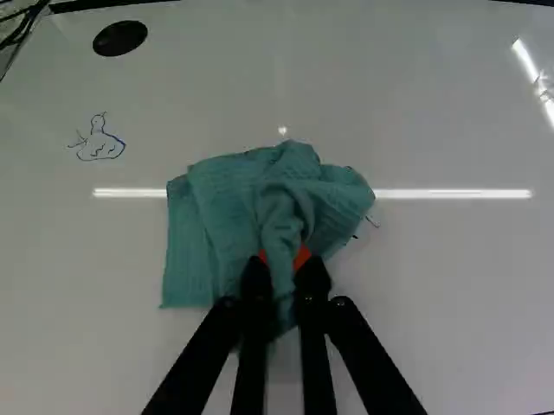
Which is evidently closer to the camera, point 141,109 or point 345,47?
point 141,109

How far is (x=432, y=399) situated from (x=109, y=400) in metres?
0.27

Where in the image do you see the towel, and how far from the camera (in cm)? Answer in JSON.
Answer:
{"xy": [228, 207], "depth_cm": 17.6}

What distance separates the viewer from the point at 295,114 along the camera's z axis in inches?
10.50

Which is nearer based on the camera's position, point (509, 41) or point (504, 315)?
point (504, 315)

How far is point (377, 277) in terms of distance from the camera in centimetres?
20.1

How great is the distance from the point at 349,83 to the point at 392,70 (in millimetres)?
69

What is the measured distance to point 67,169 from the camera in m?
0.24

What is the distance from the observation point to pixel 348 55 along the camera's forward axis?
30.0cm

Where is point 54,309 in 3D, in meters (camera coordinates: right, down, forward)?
(-0.223, 0.092, 0.192)

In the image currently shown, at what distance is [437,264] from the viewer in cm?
20.4

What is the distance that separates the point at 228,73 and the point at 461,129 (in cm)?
32.0

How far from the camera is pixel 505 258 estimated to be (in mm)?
205

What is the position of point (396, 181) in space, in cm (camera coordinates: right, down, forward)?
(12.7, -3.8, 23.5)

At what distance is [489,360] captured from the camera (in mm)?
175

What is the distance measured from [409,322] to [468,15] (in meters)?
0.51

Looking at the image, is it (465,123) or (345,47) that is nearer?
(465,123)

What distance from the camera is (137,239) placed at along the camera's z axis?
0.21 meters
